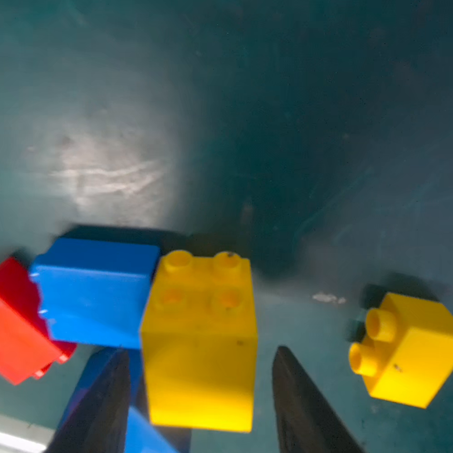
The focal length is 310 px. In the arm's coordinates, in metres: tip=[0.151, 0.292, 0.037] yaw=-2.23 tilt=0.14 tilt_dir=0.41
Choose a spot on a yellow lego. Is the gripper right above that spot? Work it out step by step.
Yellow lego: pixel (202, 309)
Going straight down, the gripper lands at: (190, 369)
Offset right in the image ≈ 0.003 m
Offset up in the image ≈ 0.022 m
Image right, in the arm's axes = (cos(yaw), sin(yaw)) = (cos(-2.23), sin(-2.23)) = (-0.612, -0.790)
Image up, in the arm's axes = (-sin(yaw), cos(yaw)) = (0.790, -0.612)
Move = offset right × image right + offset up × image up = 0.003 × (-0.612, -0.790) + 0.022 × (0.790, -0.612) = (0.016, -0.016) m
New position = tip + move = (0.151, 0.292) + (0.016, -0.016) = (0.167, 0.276) m
Distance to move = √(0.016² + (-0.016)²) = 0.023 m
Lined up (within 0.02 m)? 0.023 ≥ 0.02, so no
